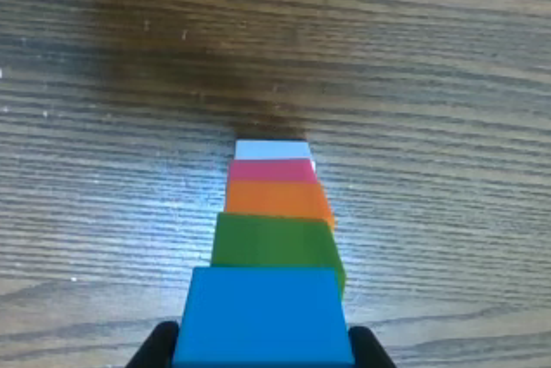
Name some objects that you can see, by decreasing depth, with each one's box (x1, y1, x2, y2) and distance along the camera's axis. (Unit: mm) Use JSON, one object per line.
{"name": "light blue block", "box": [234, 139, 315, 167], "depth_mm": 192}
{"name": "pink block", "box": [227, 158, 317, 182], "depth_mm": 172}
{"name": "orange block", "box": [225, 181, 334, 229], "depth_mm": 145}
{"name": "green block", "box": [211, 214, 347, 293], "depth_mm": 121}

